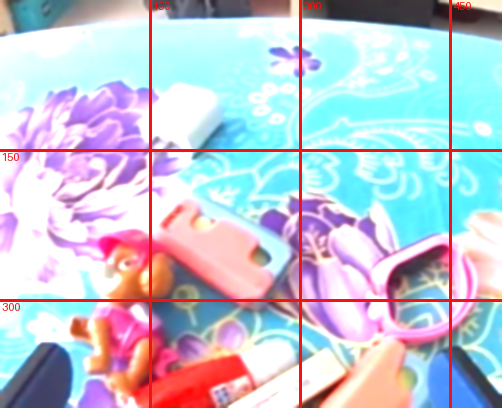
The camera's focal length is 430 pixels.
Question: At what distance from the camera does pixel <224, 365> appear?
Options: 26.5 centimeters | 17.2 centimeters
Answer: 17.2 centimeters

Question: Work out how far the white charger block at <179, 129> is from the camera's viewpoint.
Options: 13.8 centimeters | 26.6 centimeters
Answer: 26.6 centimeters

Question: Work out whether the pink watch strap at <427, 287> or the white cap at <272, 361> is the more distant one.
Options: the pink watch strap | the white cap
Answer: the pink watch strap

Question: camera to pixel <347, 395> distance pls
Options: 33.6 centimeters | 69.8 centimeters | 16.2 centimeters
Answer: 16.2 centimeters

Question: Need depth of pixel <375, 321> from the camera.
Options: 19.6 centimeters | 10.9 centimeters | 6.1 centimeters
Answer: 19.6 centimeters

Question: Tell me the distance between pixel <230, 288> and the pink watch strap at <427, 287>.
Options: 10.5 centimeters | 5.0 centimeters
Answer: 10.5 centimeters

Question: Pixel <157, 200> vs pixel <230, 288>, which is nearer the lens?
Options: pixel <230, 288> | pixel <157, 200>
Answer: pixel <230, 288>

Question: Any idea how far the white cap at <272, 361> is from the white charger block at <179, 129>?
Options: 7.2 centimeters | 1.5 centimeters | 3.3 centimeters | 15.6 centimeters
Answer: 15.6 centimeters

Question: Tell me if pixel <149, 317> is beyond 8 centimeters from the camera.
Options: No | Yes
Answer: Yes

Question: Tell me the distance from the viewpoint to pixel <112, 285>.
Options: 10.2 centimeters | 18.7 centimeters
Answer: 18.7 centimeters

